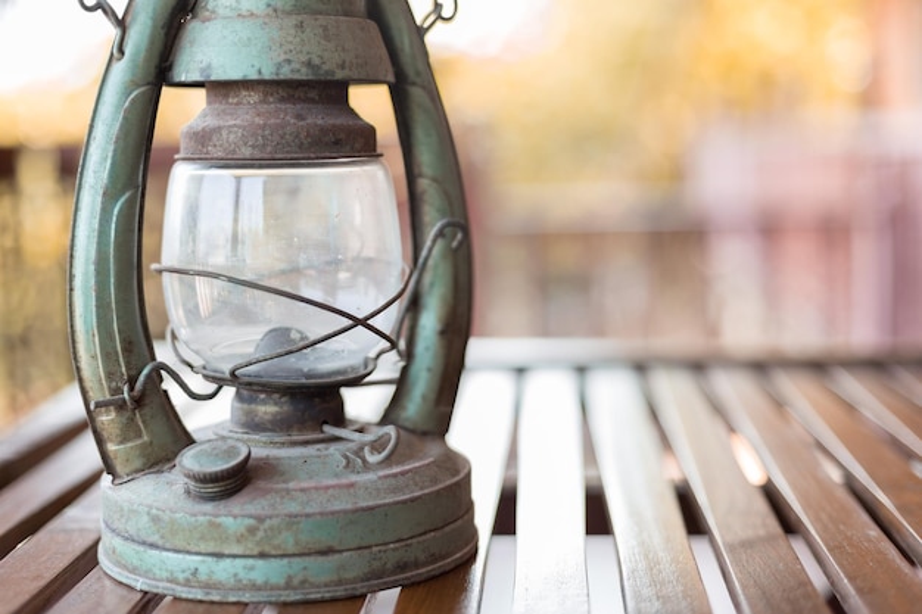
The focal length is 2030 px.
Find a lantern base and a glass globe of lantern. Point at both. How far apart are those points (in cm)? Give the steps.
Lantern base: at (293, 520), depth ≈ 68.6 cm
Glass globe of lantern: at (283, 265), depth ≈ 72.2 cm
Offset in the image plane ≈ 8.7 cm
Depth offset = 72.2 - 68.6 = 3.6 cm
Distance = sqrt(offset in the image plane^2 + depth offset^2) = sqrt(8.7^2 + 3.6^2) = 9.4 cm
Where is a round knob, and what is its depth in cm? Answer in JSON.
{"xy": [214, 467], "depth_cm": 68.6}
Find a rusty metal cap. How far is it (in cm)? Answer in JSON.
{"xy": [277, 124], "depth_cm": 70.4}
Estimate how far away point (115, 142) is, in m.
0.698
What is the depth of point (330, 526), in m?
0.689
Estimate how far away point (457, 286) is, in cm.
75.5
